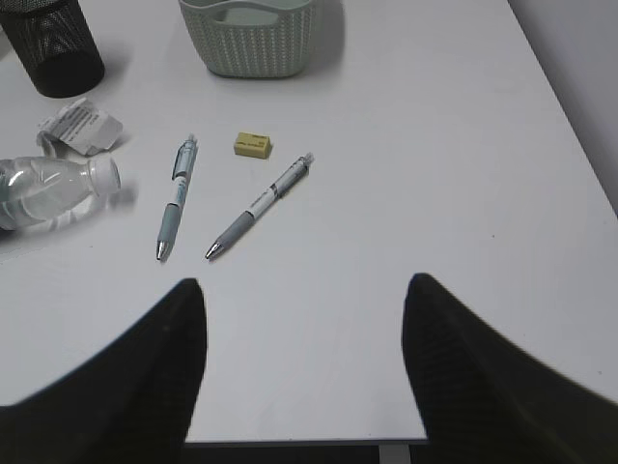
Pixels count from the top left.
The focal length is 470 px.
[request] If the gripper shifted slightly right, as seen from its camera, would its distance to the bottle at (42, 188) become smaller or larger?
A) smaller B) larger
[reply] B
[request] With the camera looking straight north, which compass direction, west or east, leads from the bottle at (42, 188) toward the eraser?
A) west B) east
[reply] B
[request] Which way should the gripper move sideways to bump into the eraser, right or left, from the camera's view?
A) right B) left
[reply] B
